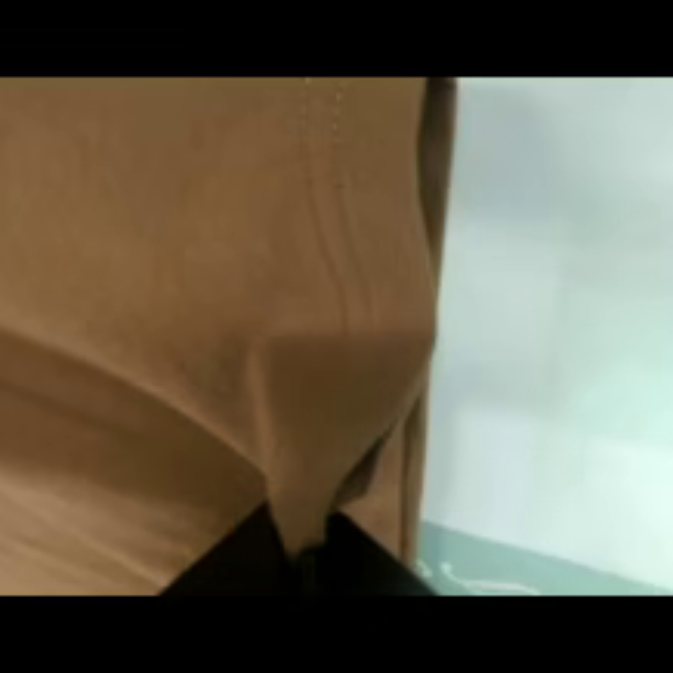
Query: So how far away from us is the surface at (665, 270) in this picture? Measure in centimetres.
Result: 15.0
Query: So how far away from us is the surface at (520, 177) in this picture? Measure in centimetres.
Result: 15.1
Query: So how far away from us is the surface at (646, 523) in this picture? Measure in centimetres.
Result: 18.6
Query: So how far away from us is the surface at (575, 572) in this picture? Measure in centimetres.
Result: 20.1
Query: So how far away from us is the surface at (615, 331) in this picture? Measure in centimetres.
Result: 16.1
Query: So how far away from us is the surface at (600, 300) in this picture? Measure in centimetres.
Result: 15.8
